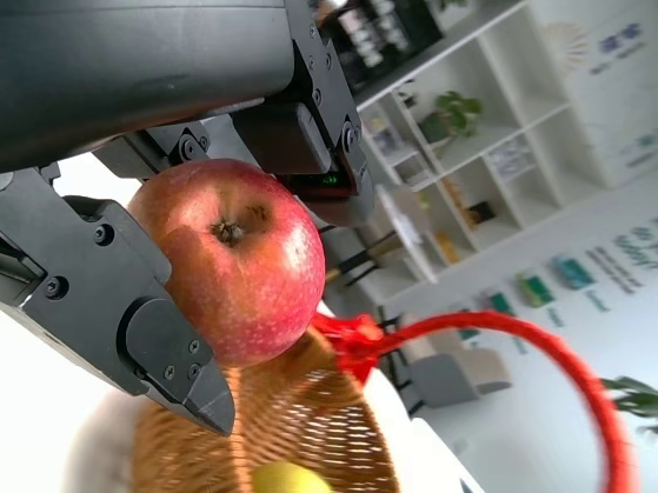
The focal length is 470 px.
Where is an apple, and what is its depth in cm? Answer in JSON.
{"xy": [238, 239], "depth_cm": 13.8}
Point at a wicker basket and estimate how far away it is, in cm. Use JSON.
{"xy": [303, 413], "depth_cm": 32.0}
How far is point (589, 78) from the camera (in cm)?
315.8
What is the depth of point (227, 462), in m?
0.19
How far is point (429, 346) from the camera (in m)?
3.08
